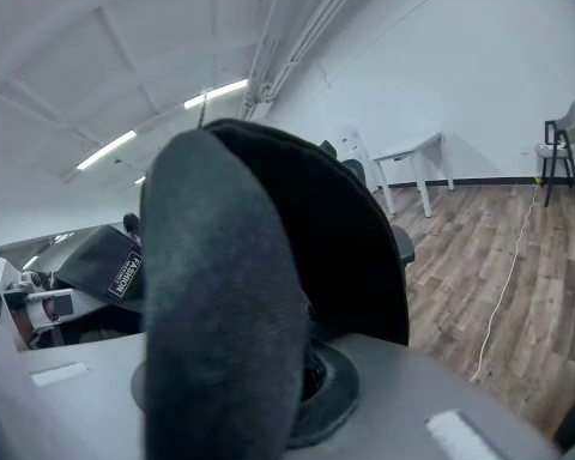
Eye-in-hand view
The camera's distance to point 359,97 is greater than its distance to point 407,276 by 1.20 metres.
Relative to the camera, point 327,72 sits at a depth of 2.66 metres.
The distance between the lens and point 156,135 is 3.56 metres.
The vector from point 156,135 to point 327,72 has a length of 4.28 metres.
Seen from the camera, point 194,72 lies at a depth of 2.47 metres.
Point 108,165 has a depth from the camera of 3.18 metres.
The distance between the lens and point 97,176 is 3.17 metres.
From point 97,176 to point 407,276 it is 6.58 metres.
